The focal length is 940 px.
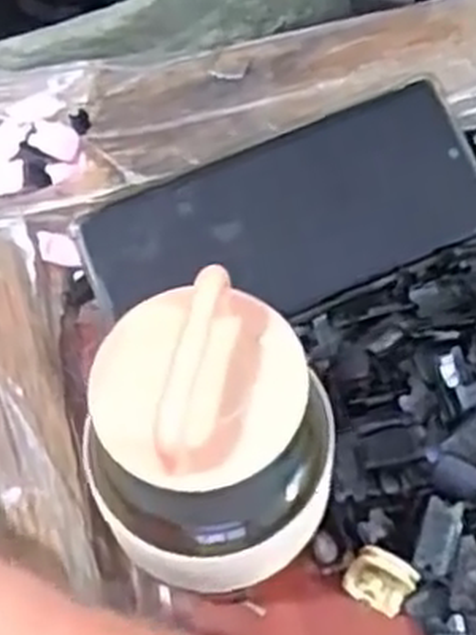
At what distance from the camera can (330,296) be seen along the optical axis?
1.249 ft

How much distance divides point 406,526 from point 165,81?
21.7 cm

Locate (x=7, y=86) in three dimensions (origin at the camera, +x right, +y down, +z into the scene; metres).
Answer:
(-0.107, -0.108, 0.437)

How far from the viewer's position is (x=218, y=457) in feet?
0.84

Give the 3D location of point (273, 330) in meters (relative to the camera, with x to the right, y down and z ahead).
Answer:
(0.010, 0.003, 0.272)

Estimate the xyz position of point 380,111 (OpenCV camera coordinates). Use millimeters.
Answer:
(60, -87, 387)

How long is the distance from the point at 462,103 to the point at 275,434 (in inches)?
8.28

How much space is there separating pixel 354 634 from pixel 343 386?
0.09 m

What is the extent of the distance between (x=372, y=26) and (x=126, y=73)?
0.382 feet

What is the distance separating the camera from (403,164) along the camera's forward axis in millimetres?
384

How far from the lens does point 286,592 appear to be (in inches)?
13.73

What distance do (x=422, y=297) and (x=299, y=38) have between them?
0.14m

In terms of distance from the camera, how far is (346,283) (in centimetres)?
38.2

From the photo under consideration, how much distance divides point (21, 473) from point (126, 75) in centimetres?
18.8

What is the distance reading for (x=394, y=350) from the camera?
1.178ft

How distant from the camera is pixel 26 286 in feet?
1.29

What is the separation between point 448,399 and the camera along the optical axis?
0.34 meters

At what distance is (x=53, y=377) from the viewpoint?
0.38 metres
